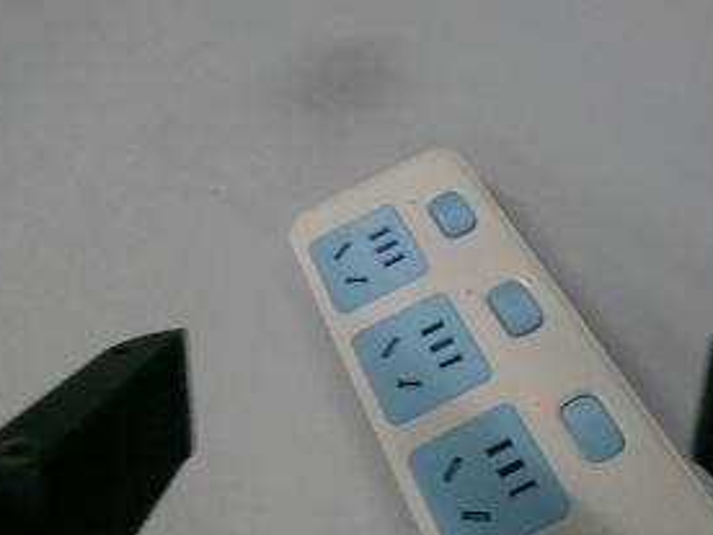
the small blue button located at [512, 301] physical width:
13 millimeters
